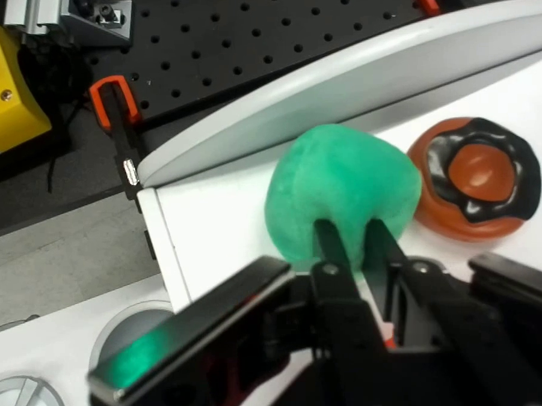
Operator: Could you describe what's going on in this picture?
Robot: A dark gripper is at a soft-looking green object on a white surface, next to a shiny reddish-brown toy with black on top. A curved, pale rim runs behind them, and beyond it is a black panel full of small holes. There is also something yellow at the upper left and round, pale items at the lower left.
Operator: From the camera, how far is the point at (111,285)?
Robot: 104.5 centimeters
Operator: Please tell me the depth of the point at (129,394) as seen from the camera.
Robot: 8.1 centimeters
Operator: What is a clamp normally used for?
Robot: A clamp is normally used to hold things firmly in place.
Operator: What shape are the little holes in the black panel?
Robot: The little holes are round.
